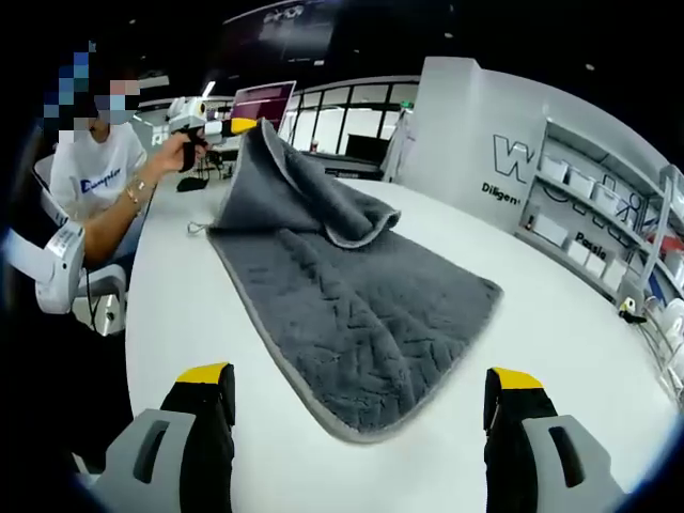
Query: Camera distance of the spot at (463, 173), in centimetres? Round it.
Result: Maybe 230 centimetres.
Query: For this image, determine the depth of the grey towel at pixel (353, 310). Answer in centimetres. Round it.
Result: 21 centimetres or so.
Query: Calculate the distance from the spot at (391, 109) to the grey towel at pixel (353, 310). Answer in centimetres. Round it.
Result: 410 centimetres
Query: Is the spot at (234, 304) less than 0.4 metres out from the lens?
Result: yes
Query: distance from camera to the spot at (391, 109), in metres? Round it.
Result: I'd say 3.17 metres.
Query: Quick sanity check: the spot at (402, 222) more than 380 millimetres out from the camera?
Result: yes
